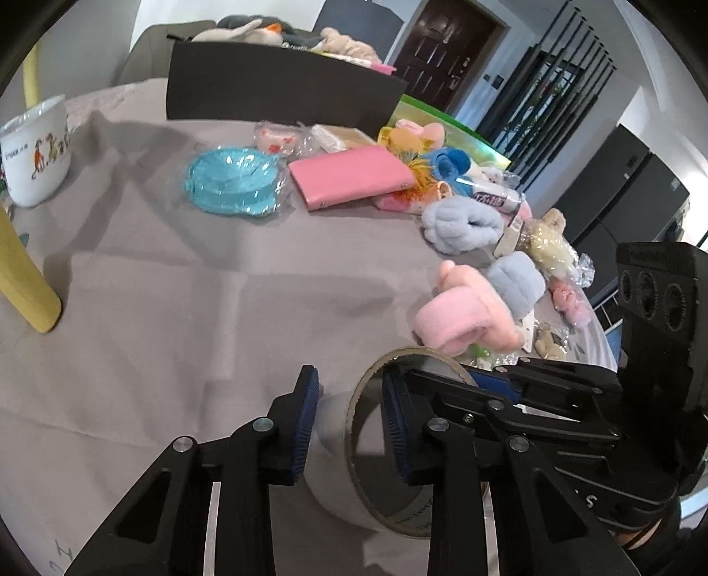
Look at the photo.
the grey-covered bench at 178,309 depth (from camera): 0.126 meters
camera range to the spot at 151,186: 0.166 meters
distant one of the spot at 446,445, the spot at 573,203: The spot at 573,203
the spot at 145,399 camera distance: 0.096 meters
proximity winner the spot at 236,161 vs the spot at 428,484: The spot at 428,484
distance camera to the spot at 298,212: 0.208 meters
